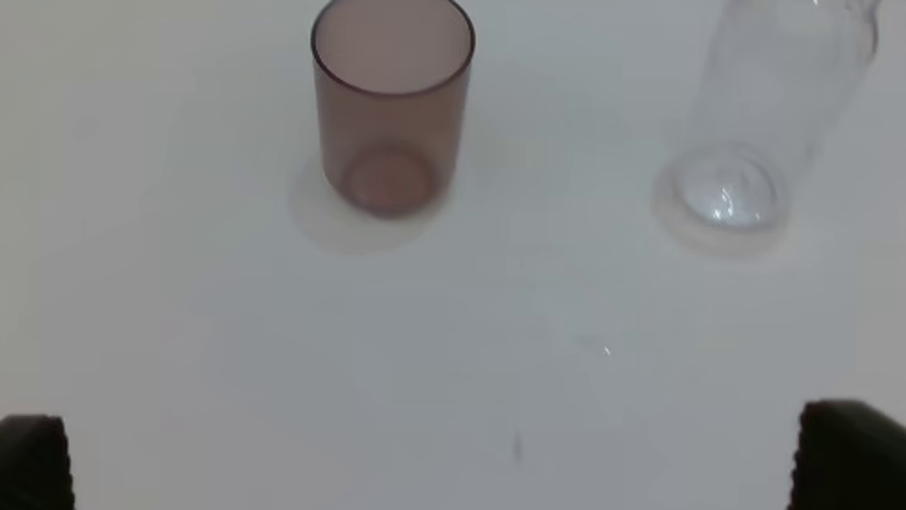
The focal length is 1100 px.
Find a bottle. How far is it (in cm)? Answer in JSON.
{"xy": [792, 51], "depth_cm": 41.7}
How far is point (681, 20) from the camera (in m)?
0.582
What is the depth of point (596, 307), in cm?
46.6
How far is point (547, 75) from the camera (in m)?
0.554
